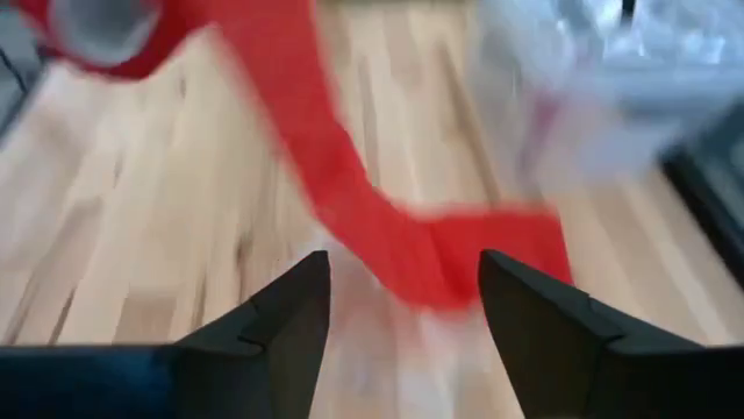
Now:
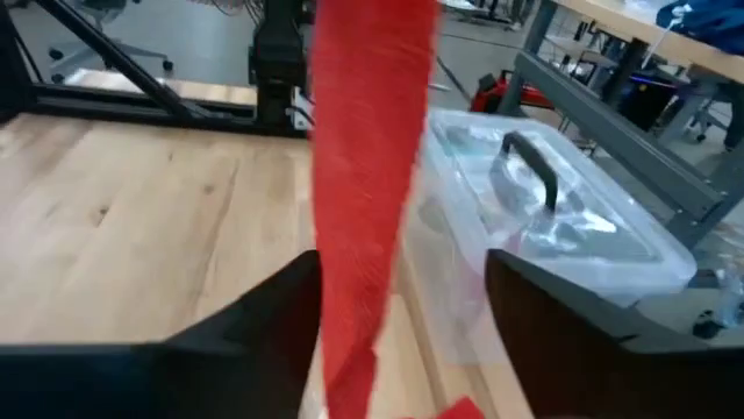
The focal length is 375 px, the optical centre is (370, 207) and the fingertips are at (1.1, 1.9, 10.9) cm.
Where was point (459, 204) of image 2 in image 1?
[519, 27]
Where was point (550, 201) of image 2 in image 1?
[628, 5]
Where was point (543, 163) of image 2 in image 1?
out of view
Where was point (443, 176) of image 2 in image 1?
[499, 4]
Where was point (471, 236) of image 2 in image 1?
[535, 59]
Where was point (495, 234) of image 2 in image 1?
[563, 52]
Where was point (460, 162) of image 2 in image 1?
out of view
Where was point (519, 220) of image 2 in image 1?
[591, 32]
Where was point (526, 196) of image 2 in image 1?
[600, 7]
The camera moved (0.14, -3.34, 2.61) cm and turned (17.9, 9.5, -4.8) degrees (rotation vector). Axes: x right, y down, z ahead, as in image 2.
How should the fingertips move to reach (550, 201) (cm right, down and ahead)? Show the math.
Match in image 1: (628, 5)
Lens distortion: small
Corrected for the turn = (628, 5) rotated by (-17.9, -9.5, 4.8) degrees = (535, 164)
Shift in y = 164 − 201 = -37 px
Pixels from centre = 164 − 207 = -43 px
Depth = (focal length × move down − pixels from centre × move ahead) / shift = (375 × (-3.34) − (-43) × 2.61) / (-37) = (-1252.5 − (-112.23)) / (-37) = -1140.27 / (-37) = 30.8 cm
Right of the camera = (x − centre x) × depth / focal length = (550 − 370) × 30.8 / 375 = 14.8 cm
Down from the camera = (y − centre y) × depth / focal length = (201 − 207) × 30.8 / 375 = -0.5 cm
Offset = (right, down, depth) − fingertips = (14.8, -0.5, 30.8) − (1.1, 1.9, 10.9) = (13.7, -2.4, 19.9) cm
Is that point where the fingertips would close? no
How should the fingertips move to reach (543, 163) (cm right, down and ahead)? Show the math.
Match in image 1: out of view, so can't triangulate
Depth ≈ 32.0 cm
Right of the camera = (x − centre x) × depth / focal length = (543 − 370) × 32.0 / 375 = 14.8 cm
Down from the camera = (y − centre y) × depth / focal length = (163 − 207) × 32.0 / 375 = -3.8 cm
Offset = (right, down, depth) − fingertips = (14.8, -3.8, 32.0) − (1.1, 1.9, 10.9) = (13.7, -5.7, 21.1) cm
Is that point where the fingertips would close? no
